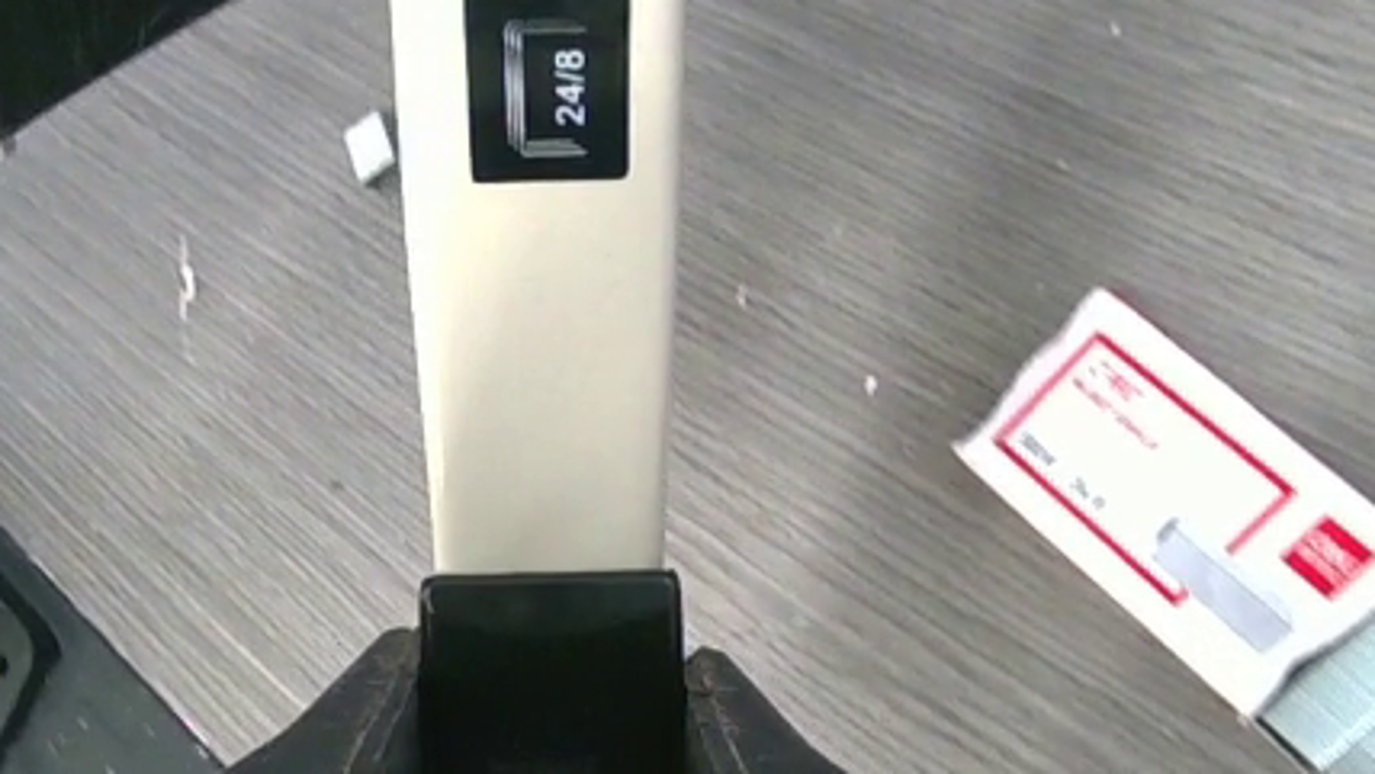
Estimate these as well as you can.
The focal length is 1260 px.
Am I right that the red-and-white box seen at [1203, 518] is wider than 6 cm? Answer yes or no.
no
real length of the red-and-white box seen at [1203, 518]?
0.067 m
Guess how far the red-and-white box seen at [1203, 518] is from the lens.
0.208 m
